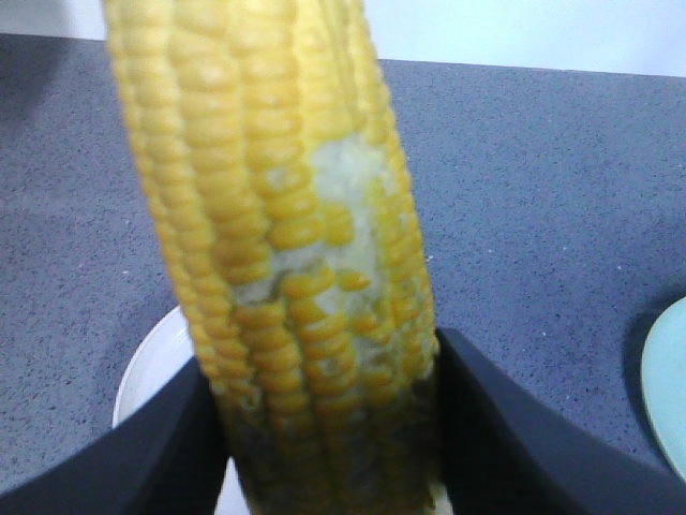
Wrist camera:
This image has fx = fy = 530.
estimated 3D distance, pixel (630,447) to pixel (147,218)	43.1 cm
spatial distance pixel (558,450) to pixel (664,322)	41.3 cm
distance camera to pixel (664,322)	41.3 cm
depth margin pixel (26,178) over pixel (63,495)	44.1 cm
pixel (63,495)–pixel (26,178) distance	51.7 cm
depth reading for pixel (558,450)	7.1 cm
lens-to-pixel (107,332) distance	42.2 cm
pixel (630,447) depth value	38.4 cm
